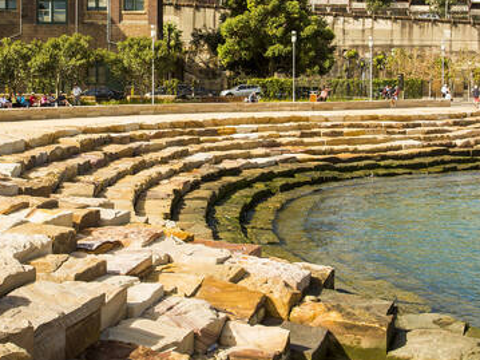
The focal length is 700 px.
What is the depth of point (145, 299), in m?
5.887
